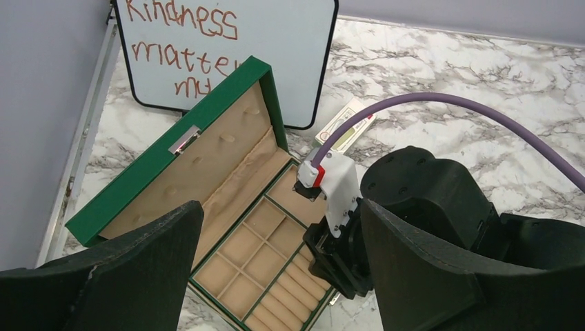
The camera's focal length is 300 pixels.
Suppose the box lid at (x=90, y=221) doesn't move. Would the whiteboard at (x=190, y=38) have to travel farther from the camera or closer to the camera to reach it?
Answer:
closer
is the box lid at (x=90, y=221) sitting to the right of the fingers? Reply YES or NO.
Answer:
NO
Along the image's horizontal axis, which side of the jaws does the whiteboard at (x=190, y=38) fall on?
Answer:
left
Which way, up or down in the image, would the box lid at (x=90, y=221) have to slide to end up at the whiteboard at (x=190, y=38)?
Answer:
up
